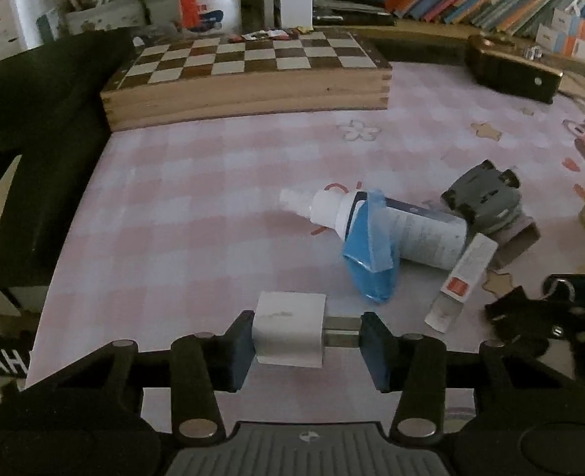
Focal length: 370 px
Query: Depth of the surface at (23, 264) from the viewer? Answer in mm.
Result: 225
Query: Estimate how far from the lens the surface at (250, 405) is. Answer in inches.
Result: 6.6
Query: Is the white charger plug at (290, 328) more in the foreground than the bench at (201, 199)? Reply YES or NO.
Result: YES
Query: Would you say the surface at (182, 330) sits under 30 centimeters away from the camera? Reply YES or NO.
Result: YES
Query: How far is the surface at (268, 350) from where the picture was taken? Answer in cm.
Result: 13.7
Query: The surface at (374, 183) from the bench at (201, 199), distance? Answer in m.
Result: 0.131
